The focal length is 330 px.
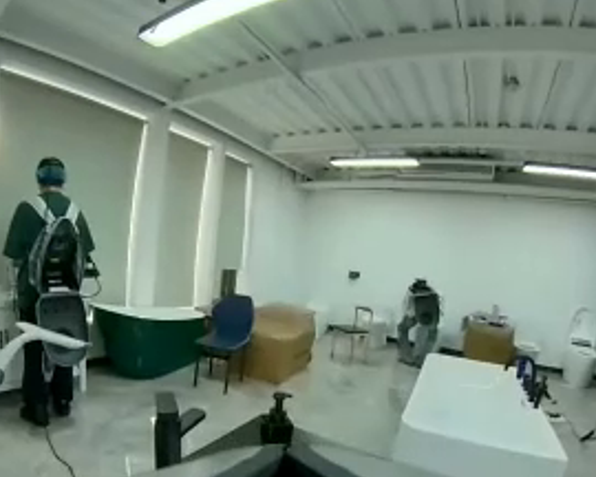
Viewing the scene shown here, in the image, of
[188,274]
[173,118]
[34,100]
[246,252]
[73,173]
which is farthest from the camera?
[246,252]

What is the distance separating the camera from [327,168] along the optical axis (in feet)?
20.07

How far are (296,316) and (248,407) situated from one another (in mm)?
1420

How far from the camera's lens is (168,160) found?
414.4cm

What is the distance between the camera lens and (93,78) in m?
3.05

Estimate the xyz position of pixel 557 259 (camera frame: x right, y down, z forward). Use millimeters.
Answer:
(4157, 234, 4628)

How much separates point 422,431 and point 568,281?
484.1 cm

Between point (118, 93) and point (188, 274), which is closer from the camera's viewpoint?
point (118, 93)

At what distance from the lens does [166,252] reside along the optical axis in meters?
4.26

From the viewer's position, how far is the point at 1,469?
1.27m

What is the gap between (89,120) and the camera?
3147 mm

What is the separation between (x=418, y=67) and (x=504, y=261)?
361.0 centimetres

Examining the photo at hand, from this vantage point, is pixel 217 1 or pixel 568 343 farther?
pixel 568 343

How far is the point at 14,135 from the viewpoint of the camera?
2.46 metres

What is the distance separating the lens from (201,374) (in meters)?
3.38

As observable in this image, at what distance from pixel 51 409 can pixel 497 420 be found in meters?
3.21

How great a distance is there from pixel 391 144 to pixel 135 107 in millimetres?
3242

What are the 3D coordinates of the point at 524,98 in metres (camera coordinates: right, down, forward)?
(2.338, -1.503, 3.048)

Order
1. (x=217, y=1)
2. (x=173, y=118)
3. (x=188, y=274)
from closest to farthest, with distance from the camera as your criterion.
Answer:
(x=217, y=1), (x=173, y=118), (x=188, y=274)

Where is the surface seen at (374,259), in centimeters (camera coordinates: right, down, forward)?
(136.0, 36.1, 588.5)

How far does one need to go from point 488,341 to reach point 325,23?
4.66 metres

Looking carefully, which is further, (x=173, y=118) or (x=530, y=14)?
(x=173, y=118)

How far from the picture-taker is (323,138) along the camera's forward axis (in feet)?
16.13
